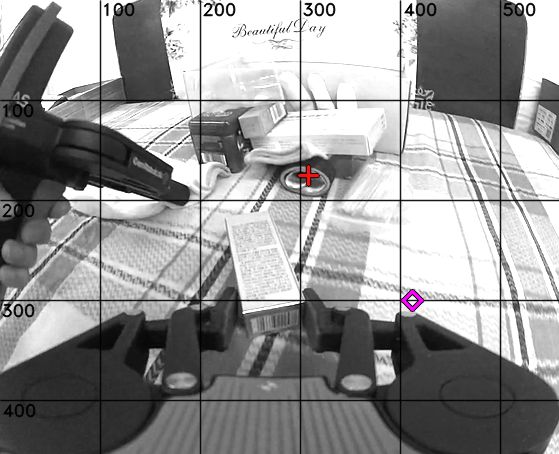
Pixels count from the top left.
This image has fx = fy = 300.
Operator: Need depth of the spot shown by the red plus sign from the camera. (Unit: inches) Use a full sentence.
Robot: The z-distance from the camera to the spot shown by the red plus sign is 9.8 inches.
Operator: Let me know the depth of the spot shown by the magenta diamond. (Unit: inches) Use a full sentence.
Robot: The distance between the camera and the spot shown by the magenta diamond comes out to 6.4 inches.
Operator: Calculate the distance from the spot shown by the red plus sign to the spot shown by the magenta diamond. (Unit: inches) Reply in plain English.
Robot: Straight-line distance, the spot shown by the red plus sign to the spot shown by the magenta diamond: 5.3 inches.
